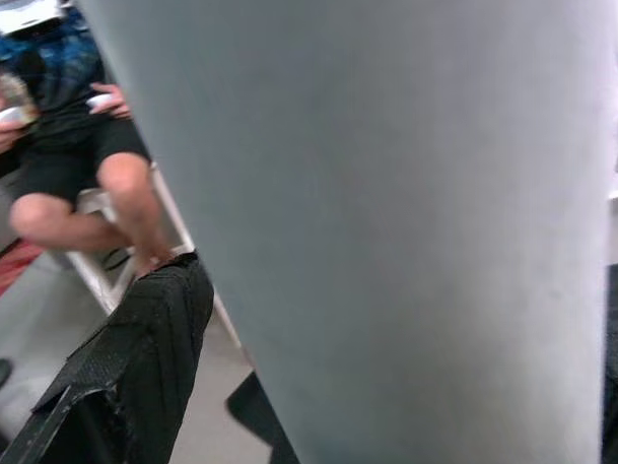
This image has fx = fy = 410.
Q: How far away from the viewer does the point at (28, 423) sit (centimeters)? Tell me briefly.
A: It's roughly 5.8 centimeters from the lens.
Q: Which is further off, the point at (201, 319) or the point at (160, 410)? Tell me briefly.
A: The point at (201, 319) is the more distant one.
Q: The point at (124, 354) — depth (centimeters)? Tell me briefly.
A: I'd say 6.3 centimeters.
